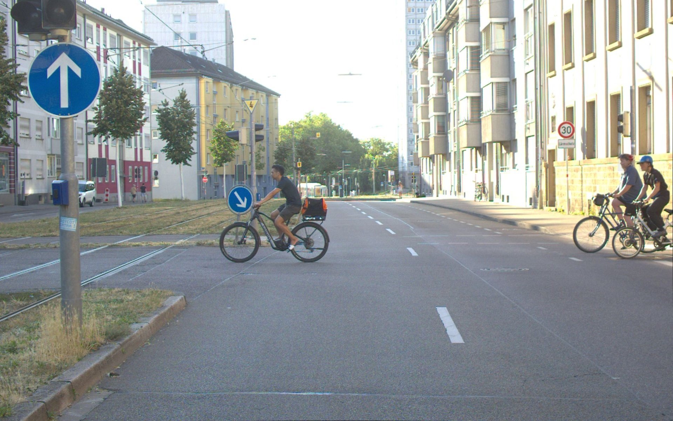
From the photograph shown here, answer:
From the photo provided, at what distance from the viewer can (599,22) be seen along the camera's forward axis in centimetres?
4029

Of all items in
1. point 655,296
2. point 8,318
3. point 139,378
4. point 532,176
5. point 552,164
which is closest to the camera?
point 139,378

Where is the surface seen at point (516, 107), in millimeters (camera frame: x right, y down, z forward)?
(8476, -4537, 55742)

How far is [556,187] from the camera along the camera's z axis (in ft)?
156

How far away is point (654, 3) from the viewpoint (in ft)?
111

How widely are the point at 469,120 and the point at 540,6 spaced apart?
18043mm

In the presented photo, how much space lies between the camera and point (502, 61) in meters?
55.8

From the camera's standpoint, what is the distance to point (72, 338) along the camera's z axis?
927cm

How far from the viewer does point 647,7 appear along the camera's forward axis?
112ft

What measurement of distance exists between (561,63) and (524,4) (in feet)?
27.3

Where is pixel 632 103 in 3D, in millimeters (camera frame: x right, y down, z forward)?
(8864, -3028, 35674)

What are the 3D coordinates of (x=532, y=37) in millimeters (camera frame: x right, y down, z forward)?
(8635, -7285, 52276)

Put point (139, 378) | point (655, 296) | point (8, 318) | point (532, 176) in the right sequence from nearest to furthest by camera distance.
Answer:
point (139, 378) < point (8, 318) < point (655, 296) < point (532, 176)

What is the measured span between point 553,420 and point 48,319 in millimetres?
6014

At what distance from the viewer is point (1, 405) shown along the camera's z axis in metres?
7.19

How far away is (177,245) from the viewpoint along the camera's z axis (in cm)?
2610

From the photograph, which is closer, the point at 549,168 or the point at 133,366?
the point at 133,366

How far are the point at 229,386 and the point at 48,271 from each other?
10962 millimetres

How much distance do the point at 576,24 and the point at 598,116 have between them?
4.77 metres

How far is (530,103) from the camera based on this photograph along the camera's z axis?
53.0 m

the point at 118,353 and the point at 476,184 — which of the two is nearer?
the point at 118,353

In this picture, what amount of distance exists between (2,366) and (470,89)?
60085mm
